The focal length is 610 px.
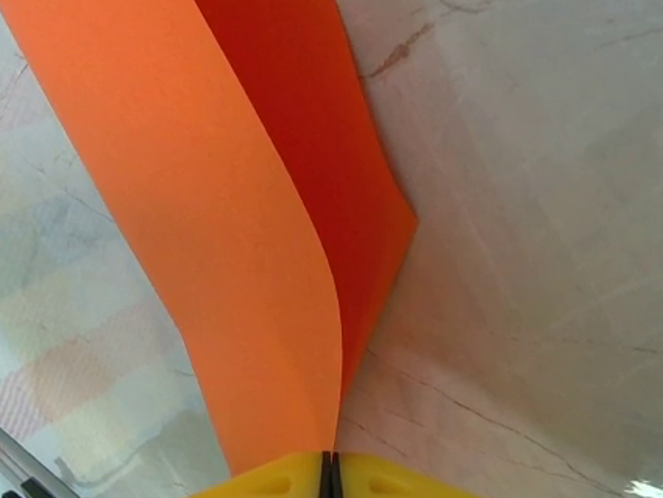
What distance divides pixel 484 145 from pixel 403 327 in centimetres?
3.9

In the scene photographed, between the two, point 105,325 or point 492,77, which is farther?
point 105,325

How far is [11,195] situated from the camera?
0.746ft

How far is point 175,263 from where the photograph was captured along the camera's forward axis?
143 mm

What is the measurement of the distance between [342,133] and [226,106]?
0.02 metres

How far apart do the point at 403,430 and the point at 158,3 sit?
0.297 ft

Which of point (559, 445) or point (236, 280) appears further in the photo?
point (236, 280)

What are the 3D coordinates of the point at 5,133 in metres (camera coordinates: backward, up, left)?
(-0.203, 0.039, 0.110)

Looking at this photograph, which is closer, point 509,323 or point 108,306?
point 509,323

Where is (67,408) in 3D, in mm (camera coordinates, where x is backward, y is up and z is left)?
(-315, -83, 137)

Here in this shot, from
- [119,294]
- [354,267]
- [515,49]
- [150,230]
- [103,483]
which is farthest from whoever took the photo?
[103,483]

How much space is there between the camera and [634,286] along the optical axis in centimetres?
7.6

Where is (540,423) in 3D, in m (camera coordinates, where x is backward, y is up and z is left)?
(-0.097, -0.028, -0.033)

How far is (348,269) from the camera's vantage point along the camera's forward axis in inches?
3.73

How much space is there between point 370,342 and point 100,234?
0.344ft

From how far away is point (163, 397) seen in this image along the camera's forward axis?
210mm

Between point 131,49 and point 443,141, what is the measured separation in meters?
0.06

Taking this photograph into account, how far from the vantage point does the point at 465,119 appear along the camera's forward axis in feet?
0.27

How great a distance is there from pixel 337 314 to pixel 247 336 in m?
0.04

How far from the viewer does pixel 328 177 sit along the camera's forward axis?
3.60 inches

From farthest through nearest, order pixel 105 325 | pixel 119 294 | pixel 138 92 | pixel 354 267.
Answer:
pixel 105 325, pixel 119 294, pixel 138 92, pixel 354 267

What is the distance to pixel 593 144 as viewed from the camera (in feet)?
0.24

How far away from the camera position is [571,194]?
7.6 cm
